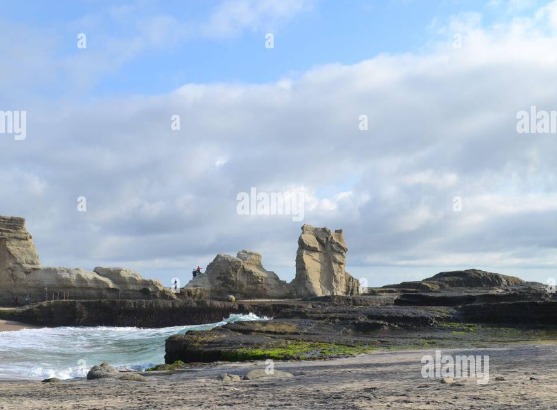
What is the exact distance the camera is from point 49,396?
11.5 m

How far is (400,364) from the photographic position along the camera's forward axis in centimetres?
1553

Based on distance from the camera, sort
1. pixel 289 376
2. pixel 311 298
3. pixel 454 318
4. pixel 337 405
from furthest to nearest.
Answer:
1. pixel 311 298
2. pixel 454 318
3. pixel 289 376
4. pixel 337 405

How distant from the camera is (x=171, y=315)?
1786 inches

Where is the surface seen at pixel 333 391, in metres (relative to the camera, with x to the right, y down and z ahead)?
(1.09, 3.66, 10.56)

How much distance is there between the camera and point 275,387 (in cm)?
1163

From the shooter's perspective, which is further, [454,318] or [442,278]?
[442,278]

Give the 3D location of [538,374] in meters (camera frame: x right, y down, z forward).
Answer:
(5.71, 3.73, 11.91)

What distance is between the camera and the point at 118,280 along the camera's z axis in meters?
52.7

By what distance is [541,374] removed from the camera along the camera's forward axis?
1188 centimetres

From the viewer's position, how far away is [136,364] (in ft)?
72.7

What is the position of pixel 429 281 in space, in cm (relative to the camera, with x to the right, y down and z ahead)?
(1898, 969, 6850)

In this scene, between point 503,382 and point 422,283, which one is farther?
point 422,283

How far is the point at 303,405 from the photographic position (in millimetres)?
9065

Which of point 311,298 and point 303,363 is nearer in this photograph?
point 303,363

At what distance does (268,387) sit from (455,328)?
2020cm

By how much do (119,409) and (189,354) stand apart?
11.7 meters

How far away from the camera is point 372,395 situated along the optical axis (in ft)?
31.7

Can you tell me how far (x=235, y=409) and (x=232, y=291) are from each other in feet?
175

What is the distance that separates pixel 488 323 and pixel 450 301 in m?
8.77

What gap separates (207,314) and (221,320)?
1706mm

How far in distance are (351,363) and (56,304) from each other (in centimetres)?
3507

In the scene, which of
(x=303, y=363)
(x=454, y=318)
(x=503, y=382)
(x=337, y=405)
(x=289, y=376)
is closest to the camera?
(x=337, y=405)
